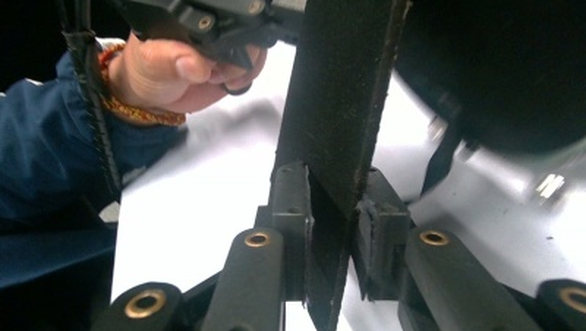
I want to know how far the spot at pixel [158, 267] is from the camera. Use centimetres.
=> 21.0cm
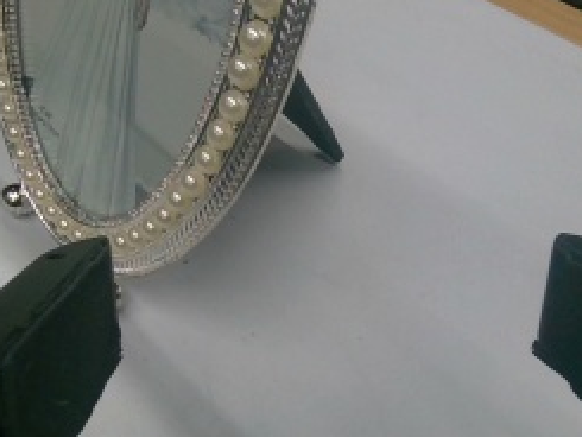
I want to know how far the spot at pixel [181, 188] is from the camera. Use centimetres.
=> 13.2cm
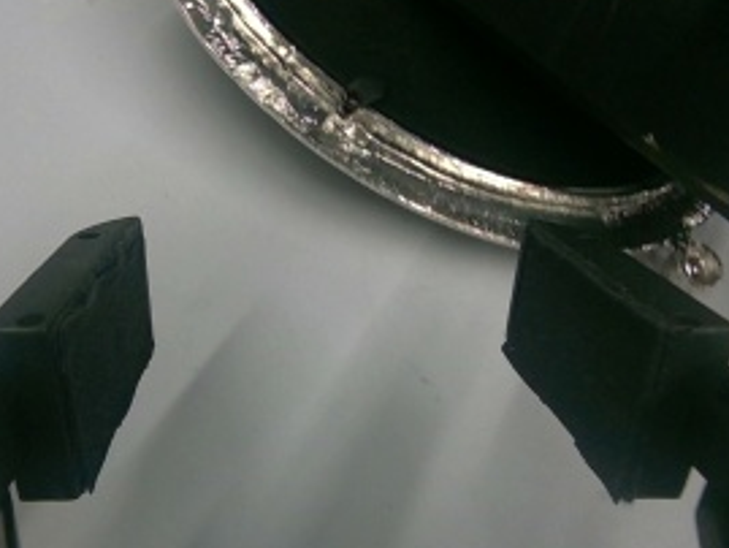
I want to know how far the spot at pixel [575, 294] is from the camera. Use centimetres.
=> 8.6cm
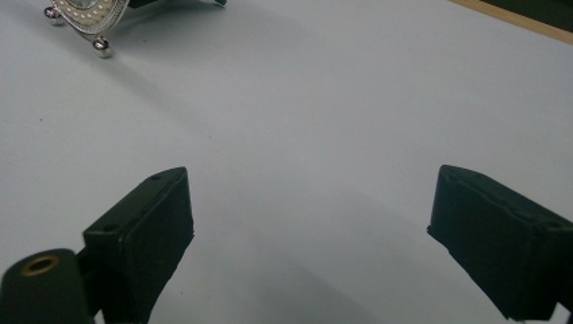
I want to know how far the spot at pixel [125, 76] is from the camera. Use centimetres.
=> 19.6cm
